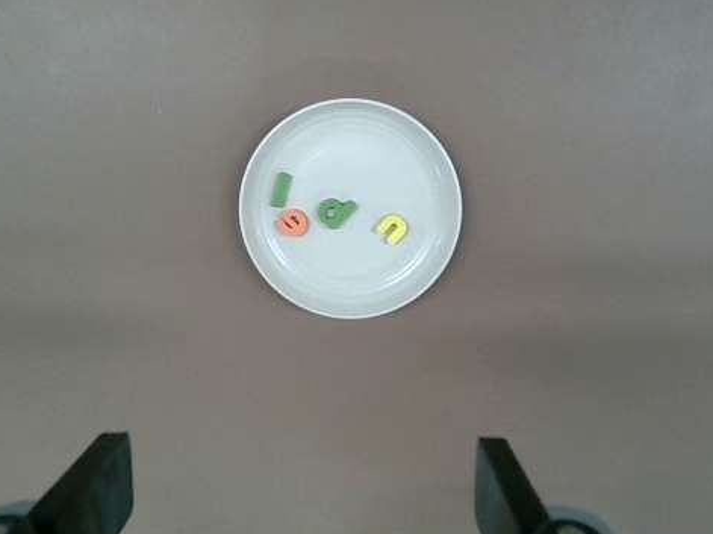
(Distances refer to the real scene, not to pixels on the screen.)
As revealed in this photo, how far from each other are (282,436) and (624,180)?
0.412m

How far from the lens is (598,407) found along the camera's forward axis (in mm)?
588

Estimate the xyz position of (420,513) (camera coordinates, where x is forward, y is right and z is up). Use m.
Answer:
(0.620, 0.066, -0.255)

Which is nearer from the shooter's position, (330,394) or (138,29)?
(138,29)

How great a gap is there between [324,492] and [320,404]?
0.324 feet

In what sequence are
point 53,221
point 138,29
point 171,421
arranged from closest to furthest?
point 138,29 < point 53,221 < point 171,421

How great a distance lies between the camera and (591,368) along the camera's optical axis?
578mm

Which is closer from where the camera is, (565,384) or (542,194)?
(542,194)

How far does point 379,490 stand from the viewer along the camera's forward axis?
61.5 cm

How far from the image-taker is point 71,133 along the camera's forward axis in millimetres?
529

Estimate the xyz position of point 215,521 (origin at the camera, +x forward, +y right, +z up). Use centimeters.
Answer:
(62.6, -14.9, -26.8)

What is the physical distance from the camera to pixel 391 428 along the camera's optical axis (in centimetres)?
59.7

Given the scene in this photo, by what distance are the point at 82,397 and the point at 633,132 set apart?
590 mm

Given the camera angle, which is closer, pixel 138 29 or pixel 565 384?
pixel 138 29

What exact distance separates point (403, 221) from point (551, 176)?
14.2 cm

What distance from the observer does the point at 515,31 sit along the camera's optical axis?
503 mm

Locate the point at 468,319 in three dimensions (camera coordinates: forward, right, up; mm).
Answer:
(568, 107, -50)

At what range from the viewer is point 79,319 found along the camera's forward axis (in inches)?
22.60

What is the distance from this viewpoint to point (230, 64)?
51.3 cm

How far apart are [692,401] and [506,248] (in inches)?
9.65

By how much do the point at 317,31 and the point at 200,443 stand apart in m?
0.421

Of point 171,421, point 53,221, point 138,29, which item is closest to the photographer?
point 138,29

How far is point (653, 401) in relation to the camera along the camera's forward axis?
1.921ft
